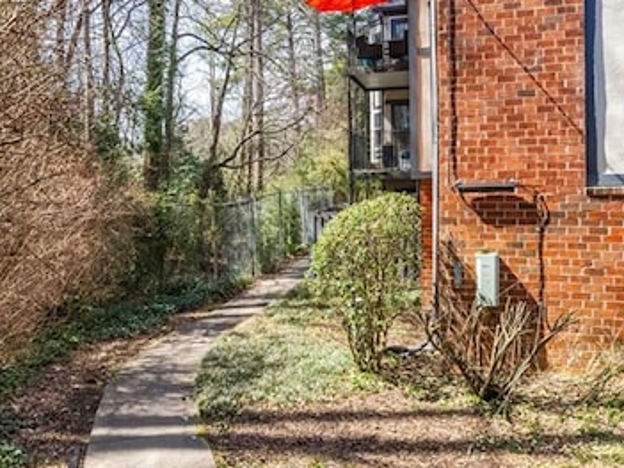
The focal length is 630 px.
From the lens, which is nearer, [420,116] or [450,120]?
[450,120]

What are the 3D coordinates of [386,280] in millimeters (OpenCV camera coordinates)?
(696, 427, 6093)

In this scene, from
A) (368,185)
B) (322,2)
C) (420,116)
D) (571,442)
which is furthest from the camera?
(368,185)

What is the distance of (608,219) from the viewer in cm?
572

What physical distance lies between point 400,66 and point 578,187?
628cm

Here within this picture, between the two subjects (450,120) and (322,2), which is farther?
(322,2)

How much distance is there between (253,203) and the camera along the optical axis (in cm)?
1319

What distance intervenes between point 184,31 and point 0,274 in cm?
1070

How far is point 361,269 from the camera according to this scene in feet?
19.7

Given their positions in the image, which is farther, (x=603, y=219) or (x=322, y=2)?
(x=322, y=2)

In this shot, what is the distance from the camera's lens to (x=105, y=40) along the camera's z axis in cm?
934

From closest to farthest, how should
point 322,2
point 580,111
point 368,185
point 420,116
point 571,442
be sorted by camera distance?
1. point 571,442
2. point 580,111
3. point 420,116
4. point 322,2
5. point 368,185

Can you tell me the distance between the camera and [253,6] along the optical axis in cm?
1559

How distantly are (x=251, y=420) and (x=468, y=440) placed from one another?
164 cm

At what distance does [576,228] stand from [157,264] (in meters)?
6.80

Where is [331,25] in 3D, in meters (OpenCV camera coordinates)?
(0.67, -7.25, 21.45)

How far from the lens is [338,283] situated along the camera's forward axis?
6109 millimetres

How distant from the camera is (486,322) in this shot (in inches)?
238

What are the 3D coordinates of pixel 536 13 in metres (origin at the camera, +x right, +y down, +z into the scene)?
(2.02, -2.00, 5.70)

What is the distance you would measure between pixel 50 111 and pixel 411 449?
4.01m

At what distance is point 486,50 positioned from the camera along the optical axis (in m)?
5.86

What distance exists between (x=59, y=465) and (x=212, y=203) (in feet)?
24.2

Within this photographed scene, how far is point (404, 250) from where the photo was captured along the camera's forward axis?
6683 mm
